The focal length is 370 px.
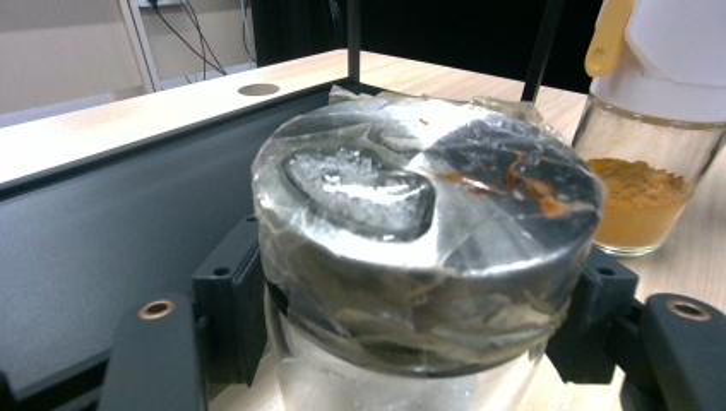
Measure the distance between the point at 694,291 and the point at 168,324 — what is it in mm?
266

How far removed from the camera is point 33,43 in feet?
3.79

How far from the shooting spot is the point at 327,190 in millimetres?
62

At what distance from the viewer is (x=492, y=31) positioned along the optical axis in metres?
1.05

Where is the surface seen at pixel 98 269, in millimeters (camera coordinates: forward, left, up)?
(211, 151, -36)

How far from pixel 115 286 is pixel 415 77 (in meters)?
0.46

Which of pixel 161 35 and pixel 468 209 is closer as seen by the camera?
pixel 468 209

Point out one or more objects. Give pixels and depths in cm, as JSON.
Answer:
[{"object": "jar", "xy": [428, 232], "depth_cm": 5.6}]

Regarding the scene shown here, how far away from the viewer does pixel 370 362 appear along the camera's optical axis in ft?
0.20

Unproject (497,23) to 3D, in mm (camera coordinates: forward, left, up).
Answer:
(1030, -374, 510)

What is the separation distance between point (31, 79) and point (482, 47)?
141.4cm

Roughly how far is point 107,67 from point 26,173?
1.28m

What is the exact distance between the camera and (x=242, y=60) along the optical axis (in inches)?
65.45

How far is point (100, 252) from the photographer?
22.2 cm

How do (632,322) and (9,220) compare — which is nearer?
(632,322)

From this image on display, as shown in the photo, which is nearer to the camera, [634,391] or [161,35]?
[634,391]

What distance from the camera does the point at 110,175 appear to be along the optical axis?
293 millimetres

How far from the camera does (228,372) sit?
0.07 metres
